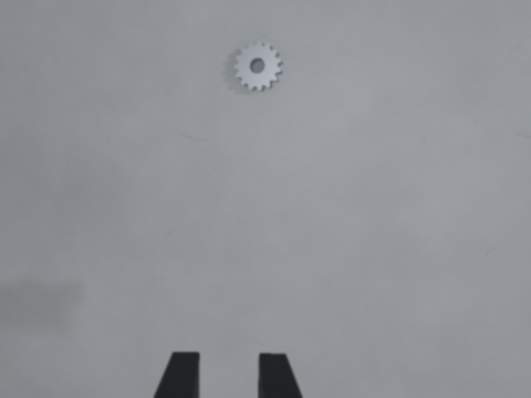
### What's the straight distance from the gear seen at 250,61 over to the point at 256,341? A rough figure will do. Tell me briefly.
I'd say 19 cm.

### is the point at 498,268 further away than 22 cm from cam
yes

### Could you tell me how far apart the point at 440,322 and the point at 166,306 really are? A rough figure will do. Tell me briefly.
Around 19 cm.

